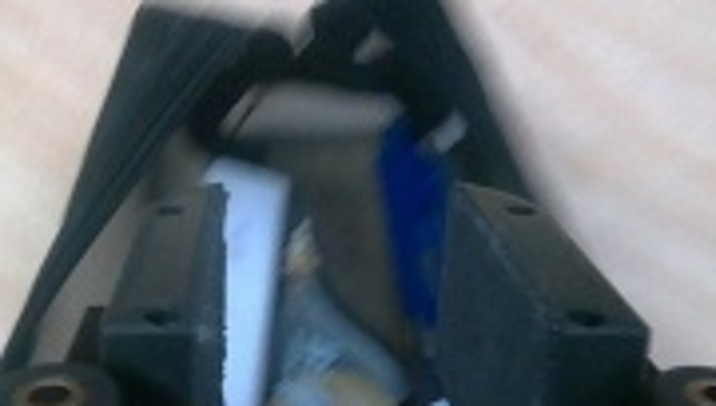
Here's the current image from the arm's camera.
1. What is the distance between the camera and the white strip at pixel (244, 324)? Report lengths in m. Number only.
0.189
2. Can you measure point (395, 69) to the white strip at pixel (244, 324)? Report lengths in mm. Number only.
64
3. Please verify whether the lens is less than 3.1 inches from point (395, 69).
no
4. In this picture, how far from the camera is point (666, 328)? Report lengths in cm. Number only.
20.4
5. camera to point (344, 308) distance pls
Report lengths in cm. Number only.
20.4
